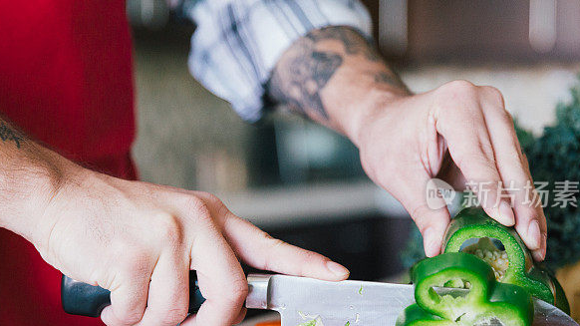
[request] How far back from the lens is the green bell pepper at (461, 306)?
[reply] About 692 mm.
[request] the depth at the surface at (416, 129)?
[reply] About 815 mm.
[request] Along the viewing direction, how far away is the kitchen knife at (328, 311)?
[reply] About 736 mm.
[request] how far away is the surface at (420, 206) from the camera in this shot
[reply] About 824 mm.
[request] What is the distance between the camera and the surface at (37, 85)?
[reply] About 842 mm.
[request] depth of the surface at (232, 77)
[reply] About 992 mm.
